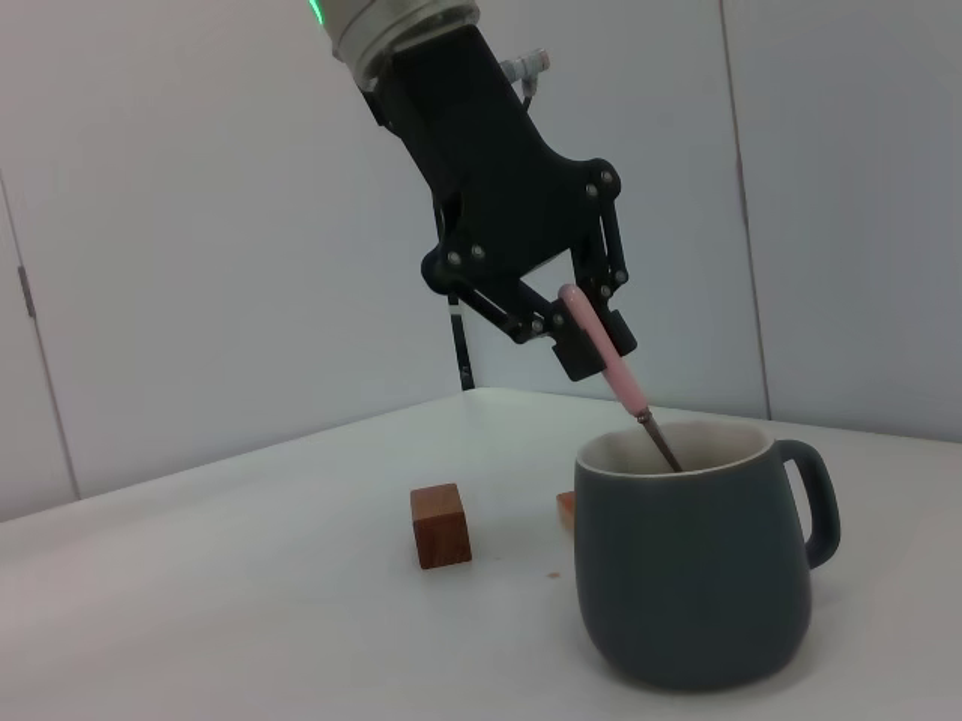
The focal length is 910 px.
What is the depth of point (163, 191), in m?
0.852
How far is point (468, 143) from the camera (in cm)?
36.1
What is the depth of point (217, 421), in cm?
89.1
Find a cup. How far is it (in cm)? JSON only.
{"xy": [693, 559], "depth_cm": 33.3}
